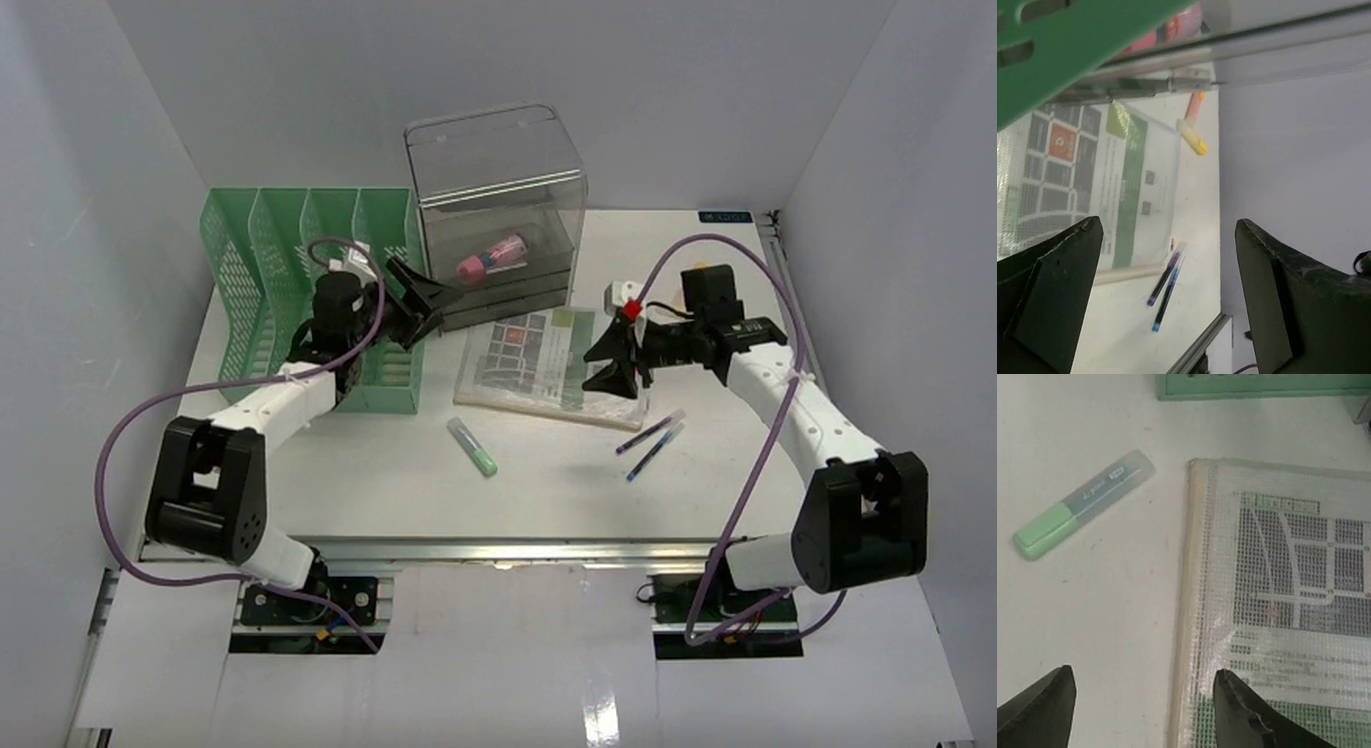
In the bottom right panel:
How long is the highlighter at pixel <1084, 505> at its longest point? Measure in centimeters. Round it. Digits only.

12

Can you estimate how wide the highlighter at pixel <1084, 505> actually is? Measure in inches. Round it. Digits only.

1

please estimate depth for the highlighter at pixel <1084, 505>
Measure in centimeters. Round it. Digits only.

35

